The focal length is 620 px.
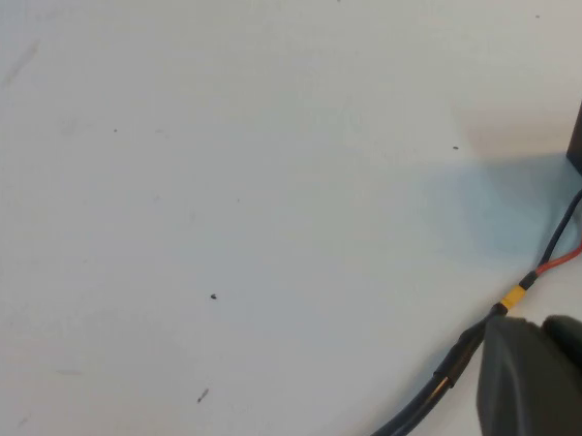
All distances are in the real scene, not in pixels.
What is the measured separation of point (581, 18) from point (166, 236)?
352 millimetres

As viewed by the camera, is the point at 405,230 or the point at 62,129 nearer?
the point at 405,230

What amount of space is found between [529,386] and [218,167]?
29.2 cm

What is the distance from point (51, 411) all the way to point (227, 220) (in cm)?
12.7

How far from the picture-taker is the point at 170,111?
415 mm

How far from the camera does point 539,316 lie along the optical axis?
27.1 centimetres

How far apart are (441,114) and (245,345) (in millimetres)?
206

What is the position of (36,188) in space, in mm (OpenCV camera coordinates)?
(-146, -17, 361)

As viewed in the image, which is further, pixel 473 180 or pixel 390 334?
pixel 473 180

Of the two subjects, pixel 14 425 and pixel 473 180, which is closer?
pixel 14 425

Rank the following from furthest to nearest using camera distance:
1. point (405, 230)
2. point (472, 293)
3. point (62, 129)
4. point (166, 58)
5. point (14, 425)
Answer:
1. point (166, 58)
2. point (62, 129)
3. point (405, 230)
4. point (472, 293)
5. point (14, 425)

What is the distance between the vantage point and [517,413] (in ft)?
0.278

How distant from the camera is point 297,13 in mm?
507

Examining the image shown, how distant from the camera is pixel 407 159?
36.0 cm

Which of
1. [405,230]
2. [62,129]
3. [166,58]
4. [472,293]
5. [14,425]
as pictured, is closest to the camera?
[14,425]

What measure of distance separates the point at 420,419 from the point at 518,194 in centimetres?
14.9

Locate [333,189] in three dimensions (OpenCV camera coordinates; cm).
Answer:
(2.3, -1.6, 34.4)

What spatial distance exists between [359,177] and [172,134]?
124 millimetres

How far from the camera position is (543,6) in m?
0.488

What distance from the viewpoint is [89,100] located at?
430mm

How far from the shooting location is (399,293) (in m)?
0.285

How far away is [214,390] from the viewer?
25.4cm

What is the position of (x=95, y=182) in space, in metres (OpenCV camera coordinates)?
(-0.113, -0.021, 0.363)
